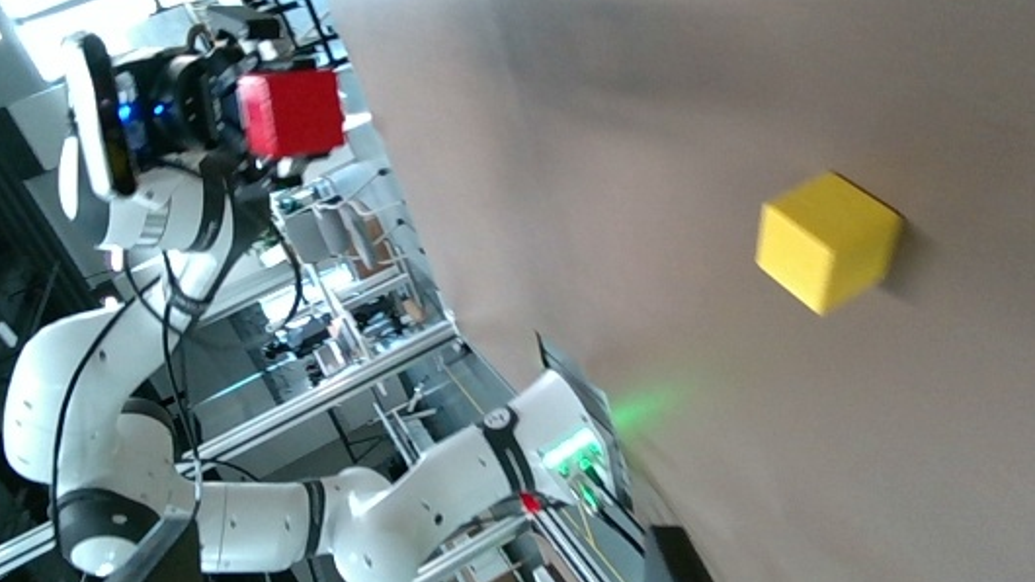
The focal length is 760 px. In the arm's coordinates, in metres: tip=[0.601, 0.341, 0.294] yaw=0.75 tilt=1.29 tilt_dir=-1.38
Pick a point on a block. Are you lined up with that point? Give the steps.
Block: at (825, 233)
Spot straight below the gripper: right of the image
Gap right in the image: about -0.059 m
Gap up in the image: about -0.157 m
Image right, in the arm's axes = (cos(yaw), sin(yaw)) = (cos(0.75), sin(0.75)) = (0.732, 0.682)
Image up, in the arm's axes = (-sin(yaw), cos(yaw)) = (-0.682, 0.732)
Move = gap right * image right + gap up * image up = -0.059 * (0.732, 0.682) + (-0.157) * (-0.682, 0.732) = (0.064, -0.155) m
New position = tip + move = (0.601, 0.341) + (0.064, -0.155) = (0.665, 0.186) m
Length of the move = sqrt(0.064^2 + (-0.155)^2) = 0.168 m
Lined up (within 0.02 m)? 0.168 >= 0.02, so no
